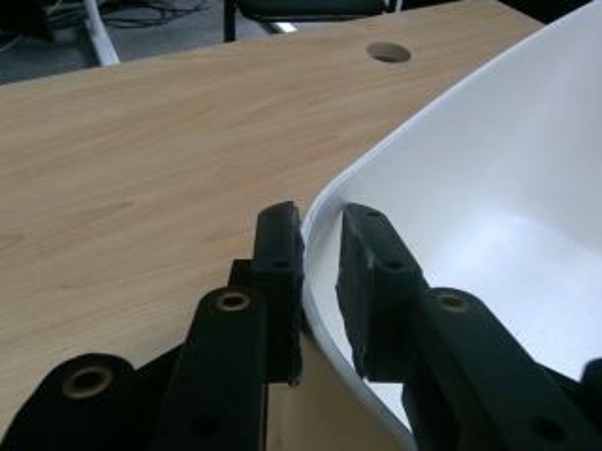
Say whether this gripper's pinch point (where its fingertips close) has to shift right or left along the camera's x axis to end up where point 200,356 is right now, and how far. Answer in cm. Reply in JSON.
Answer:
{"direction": "left", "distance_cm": 1.8}

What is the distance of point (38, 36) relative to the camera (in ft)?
4.42

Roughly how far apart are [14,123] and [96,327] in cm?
22.0

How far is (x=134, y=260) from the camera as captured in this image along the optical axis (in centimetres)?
25.3

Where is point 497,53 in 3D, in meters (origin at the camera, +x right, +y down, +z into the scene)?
(0.227, -0.200, 0.483)

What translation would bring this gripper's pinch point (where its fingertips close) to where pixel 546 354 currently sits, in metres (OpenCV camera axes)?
(0.129, 0.062, 0.113)

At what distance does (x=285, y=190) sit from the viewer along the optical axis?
0.30 m

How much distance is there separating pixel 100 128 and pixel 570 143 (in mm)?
340

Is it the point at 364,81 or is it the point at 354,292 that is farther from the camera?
the point at 364,81

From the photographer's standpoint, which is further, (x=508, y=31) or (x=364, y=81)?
(x=508, y=31)

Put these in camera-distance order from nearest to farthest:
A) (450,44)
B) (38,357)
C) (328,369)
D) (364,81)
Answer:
(328,369), (38,357), (364,81), (450,44)

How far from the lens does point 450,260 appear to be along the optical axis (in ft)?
0.82

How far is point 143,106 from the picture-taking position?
360 mm

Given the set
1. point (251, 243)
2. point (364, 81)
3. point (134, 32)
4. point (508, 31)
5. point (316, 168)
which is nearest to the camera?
point (251, 243)

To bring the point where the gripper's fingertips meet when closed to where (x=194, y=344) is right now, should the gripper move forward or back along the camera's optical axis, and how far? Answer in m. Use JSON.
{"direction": "back", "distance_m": 0.053}

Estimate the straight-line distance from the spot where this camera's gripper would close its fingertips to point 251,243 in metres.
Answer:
0.16

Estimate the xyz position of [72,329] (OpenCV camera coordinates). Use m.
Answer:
(-0.127, 0.058, 0.219)

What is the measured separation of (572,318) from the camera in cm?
24.1

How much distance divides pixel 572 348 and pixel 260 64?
1.178 feet

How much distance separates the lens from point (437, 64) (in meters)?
0.45

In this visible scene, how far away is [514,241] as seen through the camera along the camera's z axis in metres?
0.27

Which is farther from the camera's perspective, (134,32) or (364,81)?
(134,32)

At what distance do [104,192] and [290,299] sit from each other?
0.837 feet

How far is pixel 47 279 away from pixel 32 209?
2.51 inches

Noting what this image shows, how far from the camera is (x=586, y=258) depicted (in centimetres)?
26.5

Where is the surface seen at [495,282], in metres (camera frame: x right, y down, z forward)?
(0.116, 0.034, 0.250)

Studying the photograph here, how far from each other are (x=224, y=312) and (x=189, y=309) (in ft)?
0.58
